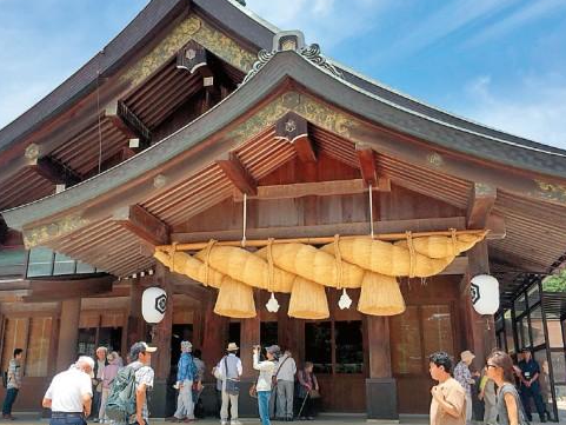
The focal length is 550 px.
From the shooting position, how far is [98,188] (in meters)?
8.13

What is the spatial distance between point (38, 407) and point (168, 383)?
485 centimetres

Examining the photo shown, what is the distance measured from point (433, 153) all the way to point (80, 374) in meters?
5.31

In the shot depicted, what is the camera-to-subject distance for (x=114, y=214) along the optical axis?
8277 mm

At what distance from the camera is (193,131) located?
7995 millimetres

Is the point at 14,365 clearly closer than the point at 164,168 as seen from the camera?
No

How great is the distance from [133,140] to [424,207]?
5941mm

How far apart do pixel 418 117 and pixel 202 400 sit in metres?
7.30

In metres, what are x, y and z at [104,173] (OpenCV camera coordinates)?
(-2.66, -0.58, 8.17)

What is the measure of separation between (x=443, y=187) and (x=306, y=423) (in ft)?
14.4

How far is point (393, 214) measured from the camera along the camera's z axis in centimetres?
907

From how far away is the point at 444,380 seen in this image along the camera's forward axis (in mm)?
4577

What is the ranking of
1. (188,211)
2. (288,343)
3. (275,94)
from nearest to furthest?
1. (275,94)
2. (188,211)
3. (288,343)

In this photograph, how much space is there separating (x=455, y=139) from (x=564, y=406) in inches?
628

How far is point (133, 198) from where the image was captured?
27.2 feet

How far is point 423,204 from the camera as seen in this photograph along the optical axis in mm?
9034

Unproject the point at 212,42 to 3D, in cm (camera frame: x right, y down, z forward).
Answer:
(-132, -316, 1036)

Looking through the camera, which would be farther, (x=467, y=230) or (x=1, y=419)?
(x=1, y=419)

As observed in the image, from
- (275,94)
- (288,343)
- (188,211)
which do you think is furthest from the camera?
(288,343)

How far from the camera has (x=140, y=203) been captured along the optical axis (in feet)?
27.9

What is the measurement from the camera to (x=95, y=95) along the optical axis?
10.4m

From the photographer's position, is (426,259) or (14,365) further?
(14,365)

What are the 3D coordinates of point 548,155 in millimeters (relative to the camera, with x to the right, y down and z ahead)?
(3404, -722, 7151)
